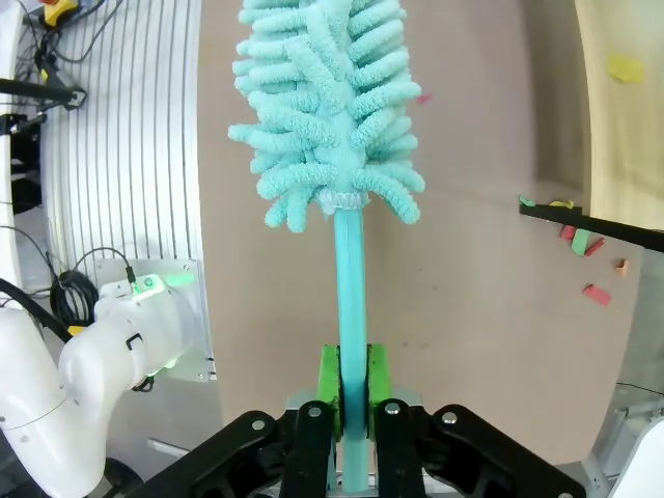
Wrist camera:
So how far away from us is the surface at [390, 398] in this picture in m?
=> I'd say 0.110 m.
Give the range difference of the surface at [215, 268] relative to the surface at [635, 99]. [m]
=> By about 0.256 m.
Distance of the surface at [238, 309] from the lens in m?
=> Somewhere near 0.477 m.
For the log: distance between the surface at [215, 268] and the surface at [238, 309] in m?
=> 0.062 m
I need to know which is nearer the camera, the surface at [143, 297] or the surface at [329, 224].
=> The surface at [329, 224] is nearer the lens.
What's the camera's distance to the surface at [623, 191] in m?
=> Around 0.232 m.
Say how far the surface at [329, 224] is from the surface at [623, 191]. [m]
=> I get 0.312 m.
